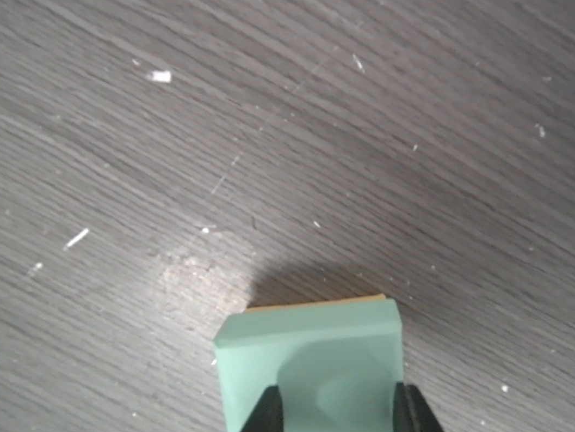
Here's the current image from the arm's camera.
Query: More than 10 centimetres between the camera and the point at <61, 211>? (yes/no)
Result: yes
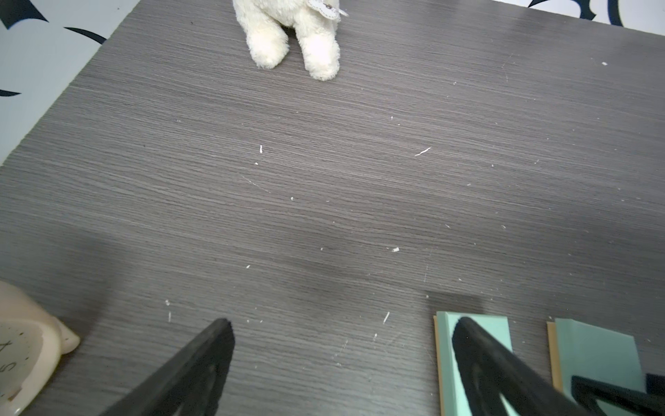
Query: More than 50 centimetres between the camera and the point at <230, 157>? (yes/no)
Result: no
